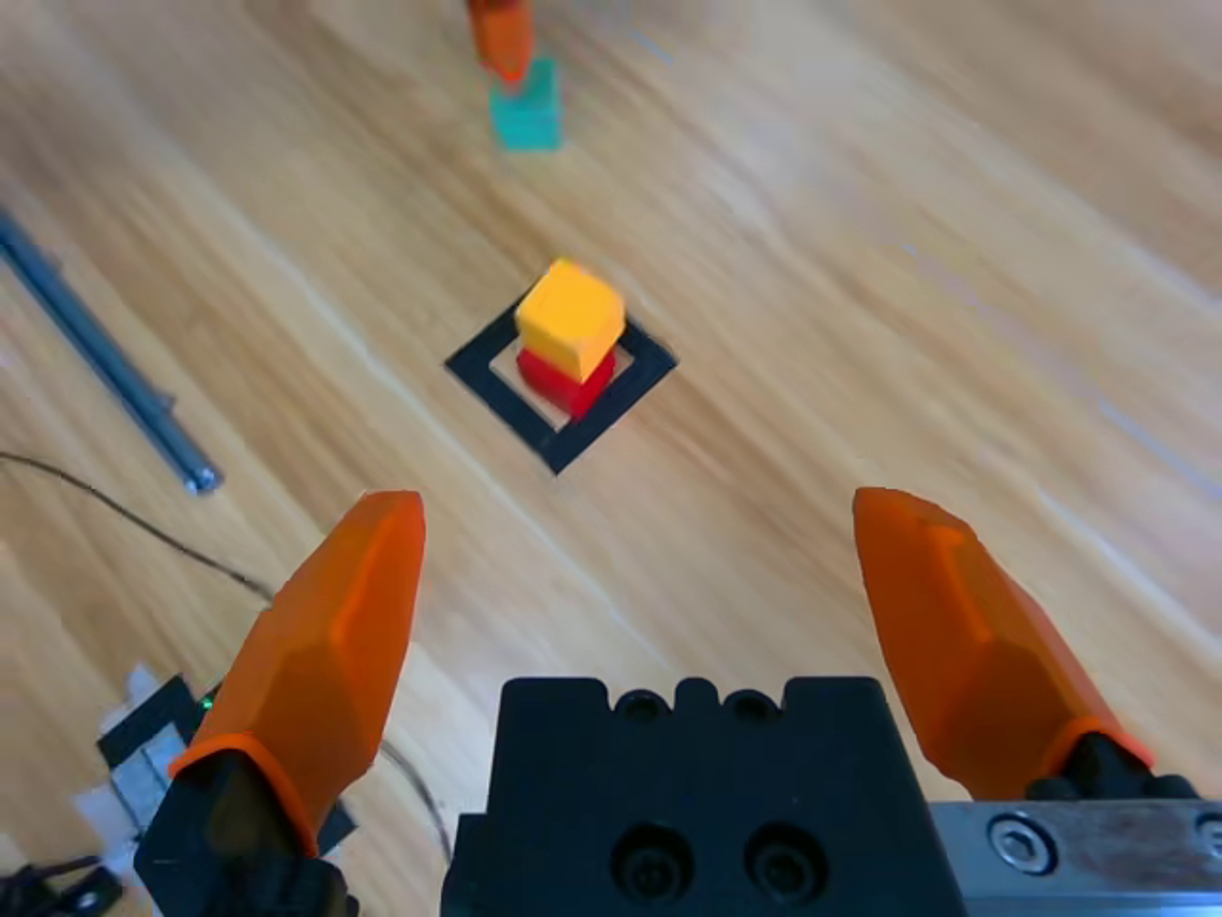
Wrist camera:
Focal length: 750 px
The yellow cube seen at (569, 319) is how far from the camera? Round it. 37 centimeters
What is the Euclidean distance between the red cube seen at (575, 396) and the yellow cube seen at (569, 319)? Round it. 5 centimeters
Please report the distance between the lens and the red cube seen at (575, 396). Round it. 42 centimeters
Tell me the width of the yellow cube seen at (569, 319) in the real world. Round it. 5 centimeters
